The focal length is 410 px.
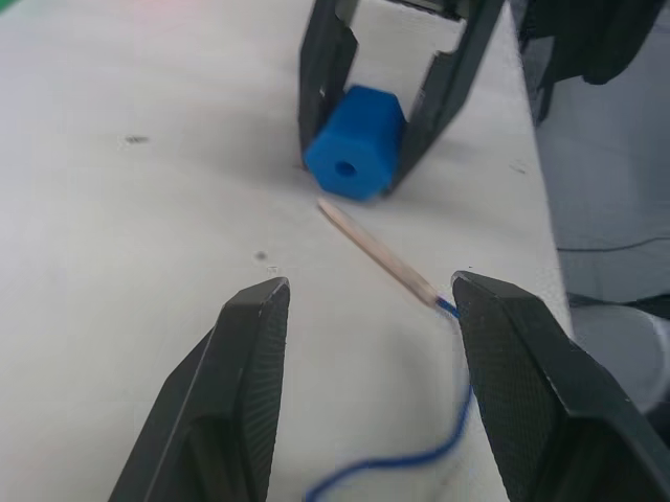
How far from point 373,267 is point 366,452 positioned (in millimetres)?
60

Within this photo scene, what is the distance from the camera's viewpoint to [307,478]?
0.101 m

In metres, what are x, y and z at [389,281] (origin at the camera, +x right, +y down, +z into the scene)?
(0.019, 0.011, 0.141)

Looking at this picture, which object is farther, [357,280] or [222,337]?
[357,280]

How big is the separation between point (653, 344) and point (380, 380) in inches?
9.45

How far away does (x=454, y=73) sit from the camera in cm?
13.5

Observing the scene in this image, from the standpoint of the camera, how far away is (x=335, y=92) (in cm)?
15.3

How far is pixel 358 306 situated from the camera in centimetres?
13.4

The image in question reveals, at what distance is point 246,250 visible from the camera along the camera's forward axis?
14.1cm

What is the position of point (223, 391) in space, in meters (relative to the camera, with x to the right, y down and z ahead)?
(-0.016, 0.021, 0.060)

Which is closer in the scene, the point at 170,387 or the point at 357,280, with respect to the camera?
the point at 170,387

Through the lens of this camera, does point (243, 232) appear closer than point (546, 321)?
No

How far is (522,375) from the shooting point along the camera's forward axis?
65mm

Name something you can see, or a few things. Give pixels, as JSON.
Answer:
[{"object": "lace", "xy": [427, 456]}]

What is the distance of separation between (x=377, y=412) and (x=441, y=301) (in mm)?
43

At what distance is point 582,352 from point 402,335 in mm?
69

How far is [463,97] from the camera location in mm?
140

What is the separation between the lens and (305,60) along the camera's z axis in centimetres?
15.3
